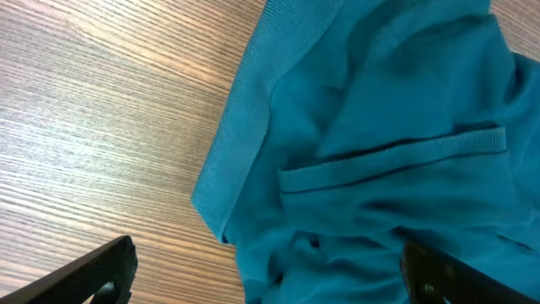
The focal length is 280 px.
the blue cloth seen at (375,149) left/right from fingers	Right: 78 millimeters.
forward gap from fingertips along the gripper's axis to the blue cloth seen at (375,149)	112 millimeters.
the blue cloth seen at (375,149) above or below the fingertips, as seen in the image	Above.
